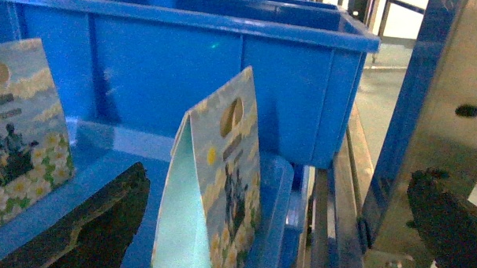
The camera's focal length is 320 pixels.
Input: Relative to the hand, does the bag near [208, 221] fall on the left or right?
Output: left
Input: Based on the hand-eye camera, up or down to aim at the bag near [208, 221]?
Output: down
